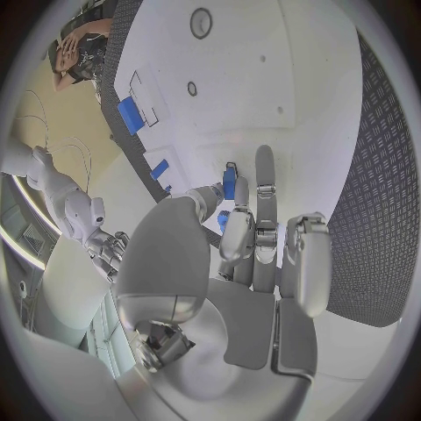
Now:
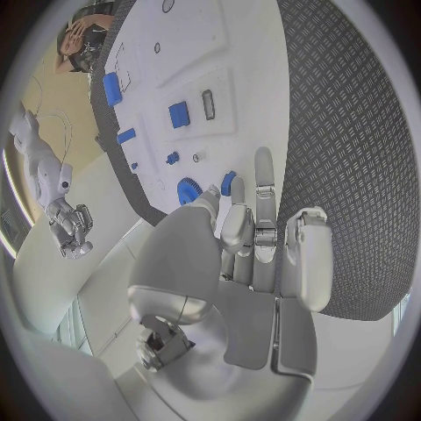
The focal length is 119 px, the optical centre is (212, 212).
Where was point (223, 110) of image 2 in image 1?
[277, 185]
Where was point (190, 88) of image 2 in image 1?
[242, 151]
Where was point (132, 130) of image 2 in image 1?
[164, 161]
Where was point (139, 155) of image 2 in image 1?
[174, 181]
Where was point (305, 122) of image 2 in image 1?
[347, 207]
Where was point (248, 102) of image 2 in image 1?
[304, 186]
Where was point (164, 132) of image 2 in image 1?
[206, 174]
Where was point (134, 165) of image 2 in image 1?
[168, 188]
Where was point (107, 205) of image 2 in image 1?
[131, 201]
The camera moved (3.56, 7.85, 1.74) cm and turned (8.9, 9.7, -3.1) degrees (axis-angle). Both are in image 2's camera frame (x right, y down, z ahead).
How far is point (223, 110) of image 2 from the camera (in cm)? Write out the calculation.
In image 1: (277, 185)
Lens distortion: too large to triangulate
Depth ≈ 10.0 cm
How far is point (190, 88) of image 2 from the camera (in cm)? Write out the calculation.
In image 1: (242, 151)
Lens distortion: too large to triangulate
Depth ≈ 10.1 cm
